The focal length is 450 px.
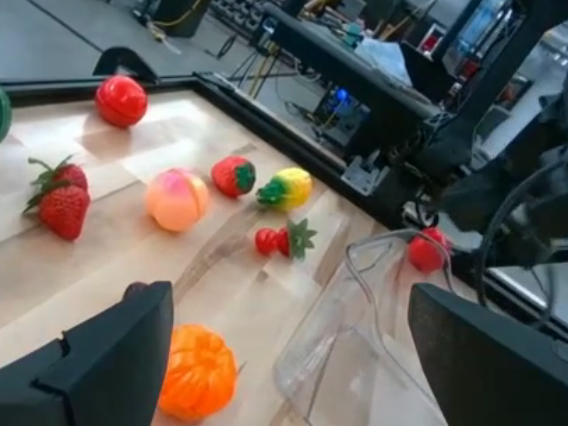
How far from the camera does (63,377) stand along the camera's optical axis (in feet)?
0.19

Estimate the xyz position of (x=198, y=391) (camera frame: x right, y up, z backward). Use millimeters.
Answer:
(-44, -92, -229)

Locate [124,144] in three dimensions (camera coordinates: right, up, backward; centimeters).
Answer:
(-16.5, 7.1, -45.8)

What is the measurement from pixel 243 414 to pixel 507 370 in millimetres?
228

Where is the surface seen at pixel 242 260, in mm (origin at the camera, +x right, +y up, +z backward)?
(-38, -43, -404)

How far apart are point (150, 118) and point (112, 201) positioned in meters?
0.21

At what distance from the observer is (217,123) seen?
2.165ft

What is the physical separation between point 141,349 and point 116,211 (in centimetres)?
30.3

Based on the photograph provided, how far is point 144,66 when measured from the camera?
59.1 centimetres

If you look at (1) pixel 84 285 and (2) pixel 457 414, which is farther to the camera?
(1) pixel 84 285

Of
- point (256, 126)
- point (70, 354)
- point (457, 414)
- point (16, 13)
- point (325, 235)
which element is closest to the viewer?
point (70, 354)

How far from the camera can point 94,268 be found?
298mm

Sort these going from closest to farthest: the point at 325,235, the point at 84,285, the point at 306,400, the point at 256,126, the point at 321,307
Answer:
1. the point at 84,285
2. the point at 306,400
3. the point at 321,307
4. the point at 325,235
5. the point at 256,126

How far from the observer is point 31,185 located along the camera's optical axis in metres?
0.33

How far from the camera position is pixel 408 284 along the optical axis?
563mm

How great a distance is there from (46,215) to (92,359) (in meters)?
0.27

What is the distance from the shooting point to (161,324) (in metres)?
0.09

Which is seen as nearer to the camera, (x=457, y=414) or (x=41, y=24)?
(x=457, y=414)

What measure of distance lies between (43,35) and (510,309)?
3025 mm

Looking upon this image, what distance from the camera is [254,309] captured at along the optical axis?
0.36m

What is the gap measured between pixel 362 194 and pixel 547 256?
0.27 m

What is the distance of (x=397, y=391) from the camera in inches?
14.77

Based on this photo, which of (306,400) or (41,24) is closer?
(306,400)
